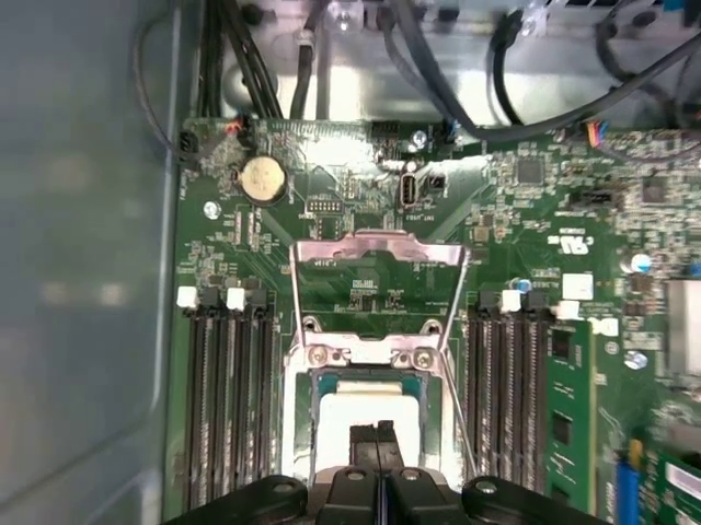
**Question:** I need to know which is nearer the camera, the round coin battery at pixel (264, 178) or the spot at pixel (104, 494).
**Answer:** The spot at pixel (104, 494)

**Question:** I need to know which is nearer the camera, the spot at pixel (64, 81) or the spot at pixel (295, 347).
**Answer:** The spot at pixel (64, 81)

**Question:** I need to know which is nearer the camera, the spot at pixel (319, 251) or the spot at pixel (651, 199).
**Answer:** The spot at pixel (319, 251)

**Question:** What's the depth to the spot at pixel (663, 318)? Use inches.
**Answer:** Approximately 7.7 inches

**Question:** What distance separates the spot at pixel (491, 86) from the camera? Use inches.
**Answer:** Approximately 8.5 inches

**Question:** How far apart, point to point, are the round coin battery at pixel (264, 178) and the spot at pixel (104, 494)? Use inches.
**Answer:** Approximately 5.4 inches

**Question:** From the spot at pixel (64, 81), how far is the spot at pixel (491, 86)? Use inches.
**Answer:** Approximately 7.2 inches

